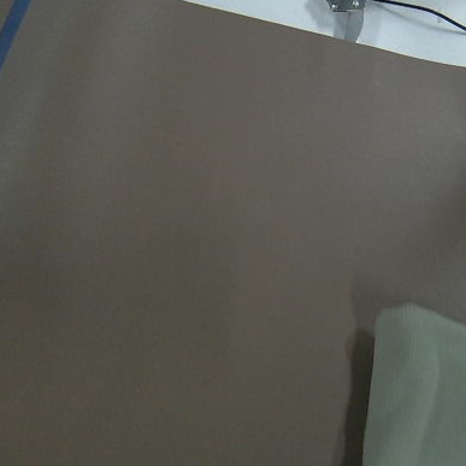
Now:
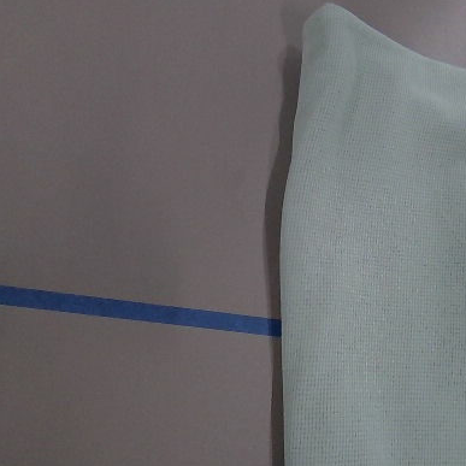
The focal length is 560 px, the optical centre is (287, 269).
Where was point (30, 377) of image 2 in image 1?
out of view
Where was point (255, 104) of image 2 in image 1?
[322, 416]
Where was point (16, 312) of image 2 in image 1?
out of view
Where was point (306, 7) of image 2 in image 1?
[380, 291]
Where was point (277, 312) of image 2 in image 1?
out of view
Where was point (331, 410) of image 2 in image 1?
out of view
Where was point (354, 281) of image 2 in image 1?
out of view
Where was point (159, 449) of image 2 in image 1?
out of view
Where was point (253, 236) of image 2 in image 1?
out of view
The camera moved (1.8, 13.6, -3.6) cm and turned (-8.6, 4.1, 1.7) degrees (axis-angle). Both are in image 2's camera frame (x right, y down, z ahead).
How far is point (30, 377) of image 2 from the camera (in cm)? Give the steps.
Match in image 1: out of view, so can't triangulate
Depth ~ 28.5 cm
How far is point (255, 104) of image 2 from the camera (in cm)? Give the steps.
Match in image 1: (322, 416)
Lens distortion: small
Corrected for the turn = (322, 416) rotated by (8.6, -4.1, -1.7) degrees = (284, 328)
Disparity in y = 328 - 104 = 224 px
Pixels from centre = 328 - 269 = 59 px
Depth = (focal length * move down - pixels from centre * move ahead) / disparity = (560 * 13.6 - 59 * (-3.6)) / 224 = (7616 - (-212.4)) / 224 = 7828.4 / 224 = 34.9 cm
